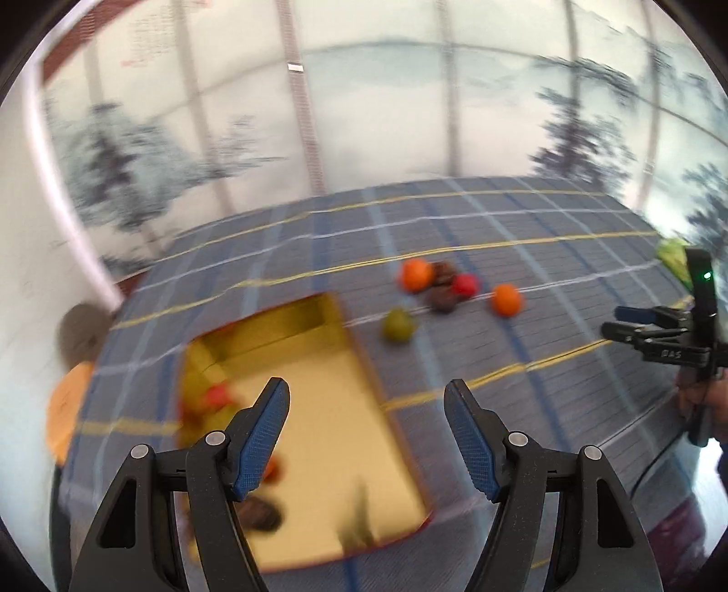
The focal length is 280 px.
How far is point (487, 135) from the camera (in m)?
0.785
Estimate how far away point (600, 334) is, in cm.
25.0
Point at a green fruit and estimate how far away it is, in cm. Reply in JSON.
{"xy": [398, 325], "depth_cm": 27.2}
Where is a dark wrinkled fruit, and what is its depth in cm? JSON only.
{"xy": [441, 298], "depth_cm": 30.3}
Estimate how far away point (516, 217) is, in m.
0.460
